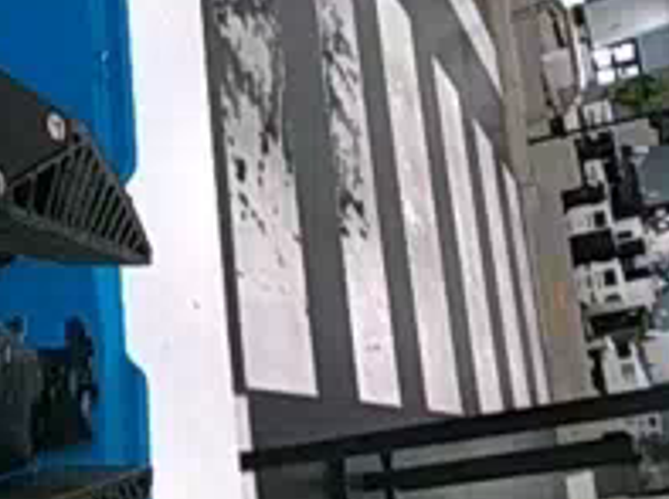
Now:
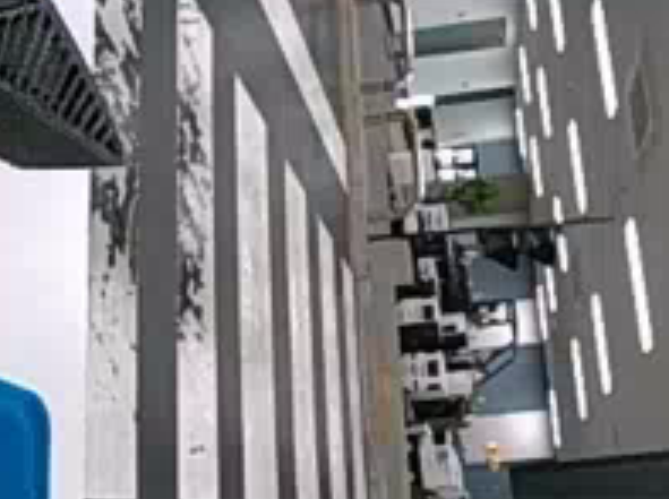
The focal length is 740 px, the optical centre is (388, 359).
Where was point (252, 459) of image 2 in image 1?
[431, 363]
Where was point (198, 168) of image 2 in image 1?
[344, 58]
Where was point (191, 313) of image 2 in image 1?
[353, 209]
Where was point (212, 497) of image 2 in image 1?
[393, 397]
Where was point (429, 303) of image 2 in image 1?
[600, 209]
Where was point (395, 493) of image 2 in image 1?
hidden
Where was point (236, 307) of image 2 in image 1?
[398, 206]
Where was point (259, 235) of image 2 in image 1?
[414, 133]
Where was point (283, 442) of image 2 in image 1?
[460, 349]
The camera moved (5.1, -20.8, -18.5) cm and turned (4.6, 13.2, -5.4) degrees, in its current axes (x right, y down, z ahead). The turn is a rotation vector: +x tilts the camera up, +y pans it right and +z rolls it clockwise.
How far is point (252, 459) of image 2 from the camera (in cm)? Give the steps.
Match in image 1: (431, 363)
Lens distortion: small
Without the rotation = (431, 363) rotated by (-4.6, -13.2, 5.4) degrees = (256, 419)
Parallax in y = 419 − 459 = -40 px
Pixels from centre = 419 − 359 = 60 px
Depth = (focal length × move down − pixels from centre × move ahead) ÷ parallax = (740 × (-20.8) − 60 × (-18.5)) ÷ (-40) = (-15392 − (-1110)) ÷ (-40) = -14282 ÷ (-40) = 357.1 cm
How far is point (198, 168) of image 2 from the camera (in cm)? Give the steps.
Match in image 1: (344, 58)
Lens distortion: small
Without the rotation = (344, 58) rotated by (-4.6, -13.2, 5.4) degrees = (198, 105)
Parallax in y = 105 − 168 = -63 px
Pixels from centre = 105 − 359 = -254 px
Depth = (focal length × move down − pixels from centre × move ahead) ÷ parallax = (740 × (-20.8) − (-254) × (-18.5)) ÷ (-63) = (-15392 − 4699) ÷ (-63) = -20091 ÷ (-63) = 318.9 cm
